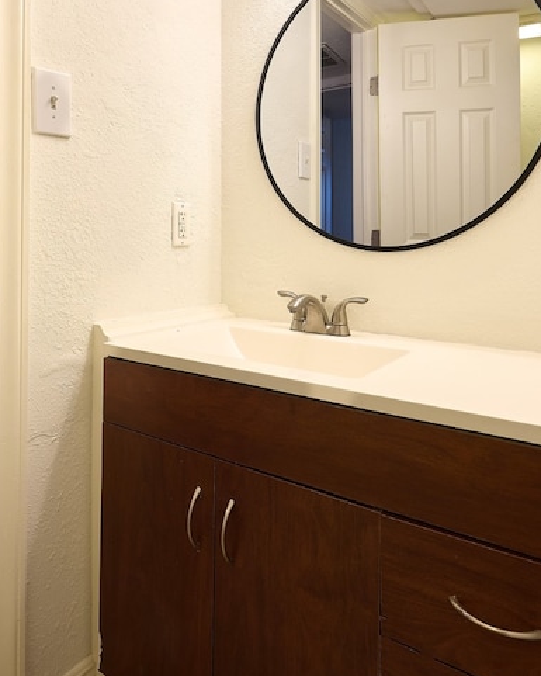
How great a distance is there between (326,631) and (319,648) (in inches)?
1.4

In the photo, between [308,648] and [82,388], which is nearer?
[308,648]

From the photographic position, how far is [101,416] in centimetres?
123

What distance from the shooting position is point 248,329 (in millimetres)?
1408

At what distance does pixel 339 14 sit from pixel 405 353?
86 centimetres

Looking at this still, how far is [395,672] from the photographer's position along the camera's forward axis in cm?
83

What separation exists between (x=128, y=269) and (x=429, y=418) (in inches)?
32.5

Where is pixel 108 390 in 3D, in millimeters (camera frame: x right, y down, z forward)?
(-357, 114, 1203)

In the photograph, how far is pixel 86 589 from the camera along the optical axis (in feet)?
4.14

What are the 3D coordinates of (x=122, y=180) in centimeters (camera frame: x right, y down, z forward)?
(-35, -37, 129)

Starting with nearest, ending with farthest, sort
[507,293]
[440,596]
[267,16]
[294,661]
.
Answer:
[440,596] → [294,661] → [507,293] → [267,16]

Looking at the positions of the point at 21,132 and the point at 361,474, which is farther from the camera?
the point at 21,132

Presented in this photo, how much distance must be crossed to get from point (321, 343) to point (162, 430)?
1.38 feet

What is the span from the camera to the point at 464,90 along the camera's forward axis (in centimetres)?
125

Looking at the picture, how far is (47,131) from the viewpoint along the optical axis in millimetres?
1089

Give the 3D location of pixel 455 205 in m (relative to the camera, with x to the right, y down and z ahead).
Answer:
(0.41, -0.29, 1.26)

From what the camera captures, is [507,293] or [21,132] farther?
[507,293]

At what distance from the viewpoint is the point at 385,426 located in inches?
32.4

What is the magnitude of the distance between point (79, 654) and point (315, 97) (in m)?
1.46

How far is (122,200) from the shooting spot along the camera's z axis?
1290mm

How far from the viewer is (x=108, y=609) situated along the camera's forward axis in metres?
1.23

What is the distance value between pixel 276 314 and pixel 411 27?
0.76 m

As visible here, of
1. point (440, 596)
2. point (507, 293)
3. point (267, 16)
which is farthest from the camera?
point (267, 16)
